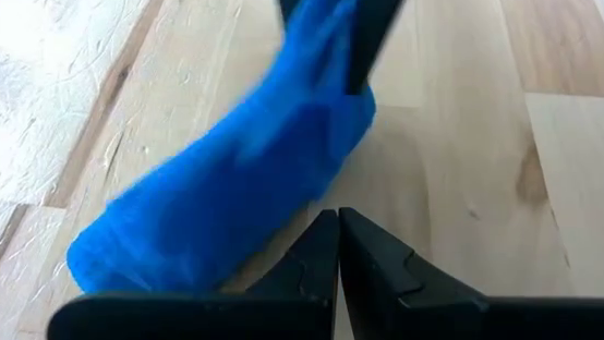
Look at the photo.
Tell me how far into the scene the surface at (x=61, y=264) sits, measured from the camera.
(a) 3 in
(b) 5 in
b

ok so the surface at (x=359, y=262) and the surface at (x=110, y=58), which one is further away from the camera in this shot
(a) the surface at (x=110, y=58)
(b) the surface at (x=359, y=262)
a

How far from the camera would you say the surface at (x=385, y=183) is?
(a) 11 in
(b) 5 in
b

Tell me how far into the scene the surface at (x=204, y=143) sits, measured from the camera.
(a) 2 in
(b) 6 in
(c) 4 in
(d) 3 in
c

Need the closer of the surface at (x=74, y=79) and the surface at (x=140, y=308) to the camera.
(a) the surface at (x=140, y=308)
(b) the surface at (x=74, y=79)
a

